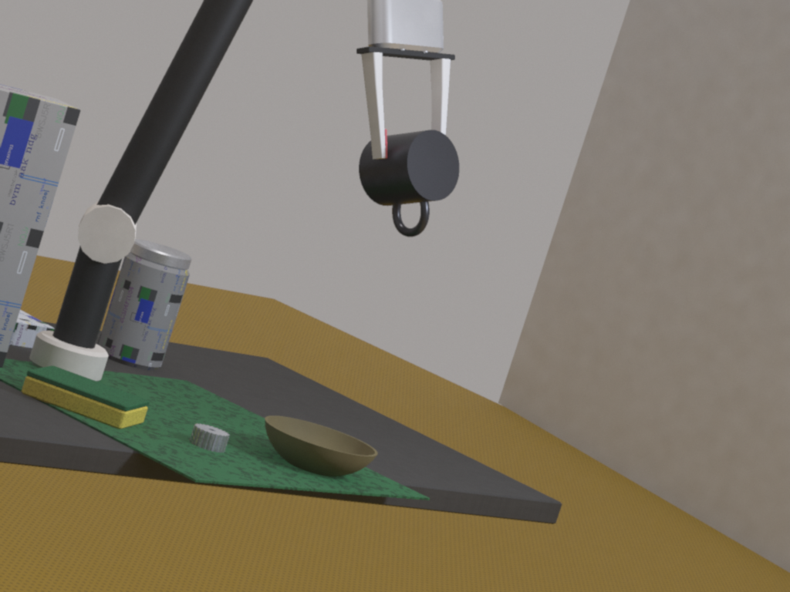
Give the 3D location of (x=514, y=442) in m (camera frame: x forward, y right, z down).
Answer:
(7.847, 0.348, 0.429)

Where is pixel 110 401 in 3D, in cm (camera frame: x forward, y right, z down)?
(272.9, -28.9, 10.7)

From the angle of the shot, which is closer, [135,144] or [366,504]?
[135,144]

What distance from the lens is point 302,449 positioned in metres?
2.791

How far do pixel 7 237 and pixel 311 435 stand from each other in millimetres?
391

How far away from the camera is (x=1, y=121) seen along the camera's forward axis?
277.0 centimetres

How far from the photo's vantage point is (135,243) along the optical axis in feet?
10.231

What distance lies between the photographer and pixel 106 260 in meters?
2.899

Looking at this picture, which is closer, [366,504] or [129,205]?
[129,205]

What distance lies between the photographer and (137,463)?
8.754 feet

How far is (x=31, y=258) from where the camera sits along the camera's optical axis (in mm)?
2837

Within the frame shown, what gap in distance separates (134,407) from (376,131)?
0.414 meters

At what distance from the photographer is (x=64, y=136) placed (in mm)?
2819

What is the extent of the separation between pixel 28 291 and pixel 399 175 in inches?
196.09

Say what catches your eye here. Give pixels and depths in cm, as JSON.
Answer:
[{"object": "gear", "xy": [209, 438], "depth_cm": 276.8}, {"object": "bowl", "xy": [317, 447], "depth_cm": 278.6}]

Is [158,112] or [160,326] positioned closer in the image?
[158,112]

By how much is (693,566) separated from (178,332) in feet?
6.097

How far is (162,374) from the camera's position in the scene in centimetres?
314.0
